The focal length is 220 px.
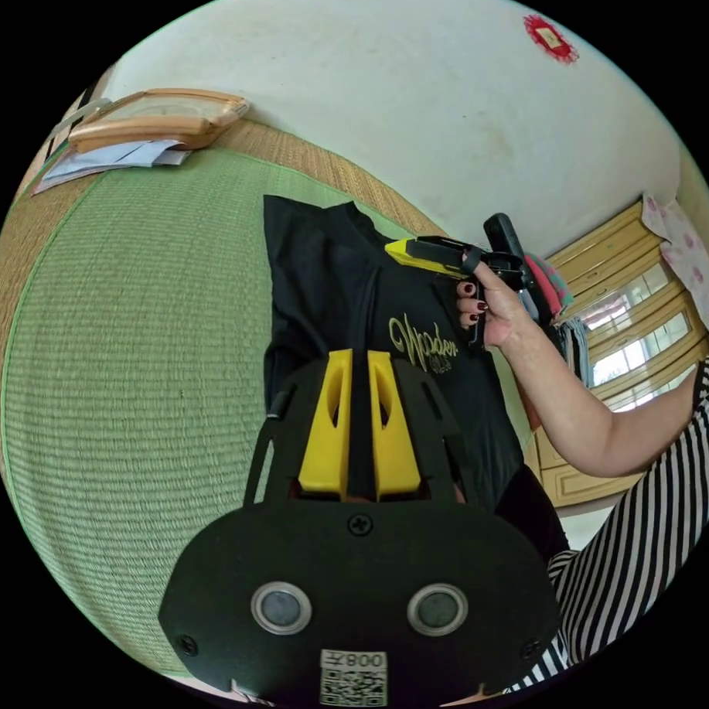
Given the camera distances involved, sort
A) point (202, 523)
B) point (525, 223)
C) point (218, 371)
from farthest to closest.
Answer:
1. point (525, 223)
2. point (218, 371)
3. point (202, 523)

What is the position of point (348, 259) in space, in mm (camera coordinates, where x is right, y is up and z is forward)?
(-8, 125, 272)

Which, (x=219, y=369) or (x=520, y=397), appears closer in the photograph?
(x=219, y=369)

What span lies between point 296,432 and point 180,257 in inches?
7.48

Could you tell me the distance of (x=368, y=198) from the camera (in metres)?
0.445

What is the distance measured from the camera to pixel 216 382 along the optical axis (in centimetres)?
13.6

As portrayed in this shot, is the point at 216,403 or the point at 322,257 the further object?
the point at 322,257

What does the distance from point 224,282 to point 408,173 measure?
0.727m

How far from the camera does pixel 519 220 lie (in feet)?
2.527

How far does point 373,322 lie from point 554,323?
1.222 metres

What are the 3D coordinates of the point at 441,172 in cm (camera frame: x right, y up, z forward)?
(29.3, 62.8, 55.5)

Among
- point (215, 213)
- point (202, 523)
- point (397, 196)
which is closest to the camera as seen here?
point (202, 523)

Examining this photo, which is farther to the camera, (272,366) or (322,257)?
(322,257)

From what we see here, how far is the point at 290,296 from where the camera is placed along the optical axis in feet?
0.632

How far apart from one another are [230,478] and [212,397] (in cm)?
5.7

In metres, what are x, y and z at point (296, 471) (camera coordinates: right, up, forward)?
(-0.019, -0.038, 0.064)

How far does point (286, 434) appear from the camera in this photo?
7.6cm

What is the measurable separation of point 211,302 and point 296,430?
0.141 meters

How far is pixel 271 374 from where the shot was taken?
159 millimetres

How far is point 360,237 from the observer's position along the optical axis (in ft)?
1.046

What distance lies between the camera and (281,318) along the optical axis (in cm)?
18.2

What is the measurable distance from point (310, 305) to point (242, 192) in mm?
195

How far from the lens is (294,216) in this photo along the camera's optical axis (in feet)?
0.808
